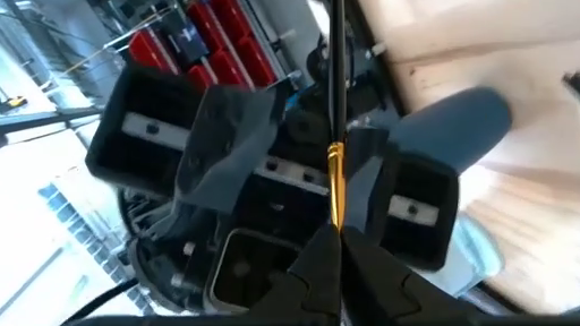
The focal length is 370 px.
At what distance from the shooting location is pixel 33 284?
3.07 metres

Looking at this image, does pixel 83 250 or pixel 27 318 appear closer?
pixel 27 318

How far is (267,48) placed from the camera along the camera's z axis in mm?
4086

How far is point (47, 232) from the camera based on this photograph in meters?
3.37

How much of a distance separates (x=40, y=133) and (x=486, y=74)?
348.6 cm

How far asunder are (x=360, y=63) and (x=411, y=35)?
0.345 ft

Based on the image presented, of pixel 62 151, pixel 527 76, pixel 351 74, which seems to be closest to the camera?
pixel 527 76

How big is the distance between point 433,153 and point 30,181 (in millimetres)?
3786

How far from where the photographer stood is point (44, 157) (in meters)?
3.48

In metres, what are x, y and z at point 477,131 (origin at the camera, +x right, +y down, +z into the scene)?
(0.172, -0.029, 0.329)

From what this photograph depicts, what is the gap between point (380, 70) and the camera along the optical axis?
0.50 m

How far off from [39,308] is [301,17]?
3.32 meters

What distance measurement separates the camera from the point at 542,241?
39.0 centimetres

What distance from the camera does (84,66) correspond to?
4.36m

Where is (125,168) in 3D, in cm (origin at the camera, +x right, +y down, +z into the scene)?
(-8.1, 0.3, 18.5)

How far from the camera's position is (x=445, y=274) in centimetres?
49.0

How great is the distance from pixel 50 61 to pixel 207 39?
1793mm

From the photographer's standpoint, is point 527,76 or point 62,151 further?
point 62,151

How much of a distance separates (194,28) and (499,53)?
3.93m

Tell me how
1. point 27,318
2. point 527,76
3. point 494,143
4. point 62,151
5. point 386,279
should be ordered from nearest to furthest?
point 386,279, point 527,76, point 494,143, point 27,318, point 62,151

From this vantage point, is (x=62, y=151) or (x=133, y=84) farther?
(x=62, y=151)

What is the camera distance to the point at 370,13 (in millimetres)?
477

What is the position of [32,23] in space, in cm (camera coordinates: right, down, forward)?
(-277.7, -150.5, 413.2)
